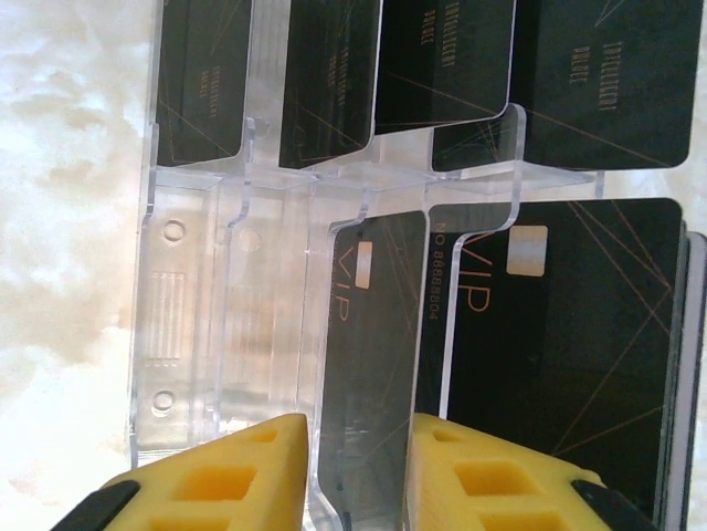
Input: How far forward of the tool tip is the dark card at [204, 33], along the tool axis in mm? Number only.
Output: 78
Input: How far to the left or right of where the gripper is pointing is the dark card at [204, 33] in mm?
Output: left by 45
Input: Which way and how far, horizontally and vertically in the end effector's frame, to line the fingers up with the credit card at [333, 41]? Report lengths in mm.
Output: left by 6 / up by 77
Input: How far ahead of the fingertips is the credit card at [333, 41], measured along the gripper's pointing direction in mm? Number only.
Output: 64
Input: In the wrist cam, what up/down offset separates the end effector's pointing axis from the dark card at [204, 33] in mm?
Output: up by 80
